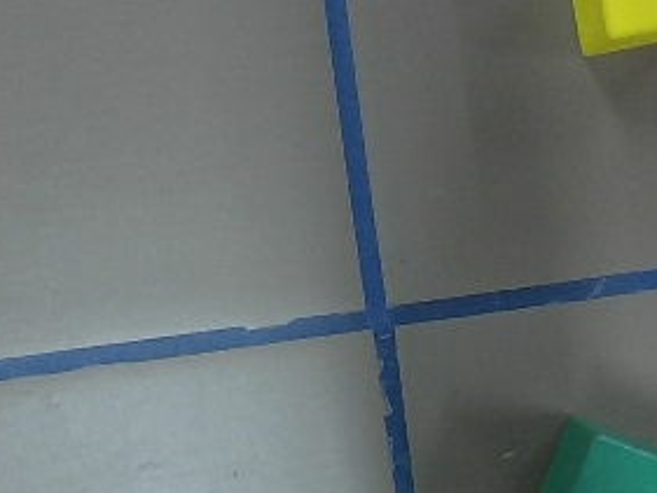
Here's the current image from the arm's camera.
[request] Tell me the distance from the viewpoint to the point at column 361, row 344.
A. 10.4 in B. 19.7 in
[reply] B
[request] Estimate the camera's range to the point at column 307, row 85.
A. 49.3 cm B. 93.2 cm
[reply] A
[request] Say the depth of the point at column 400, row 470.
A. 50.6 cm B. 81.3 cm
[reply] A
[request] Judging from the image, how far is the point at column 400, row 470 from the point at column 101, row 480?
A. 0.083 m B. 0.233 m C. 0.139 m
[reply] C
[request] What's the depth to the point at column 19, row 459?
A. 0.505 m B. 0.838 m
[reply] A
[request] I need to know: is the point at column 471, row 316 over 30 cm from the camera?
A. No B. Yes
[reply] B
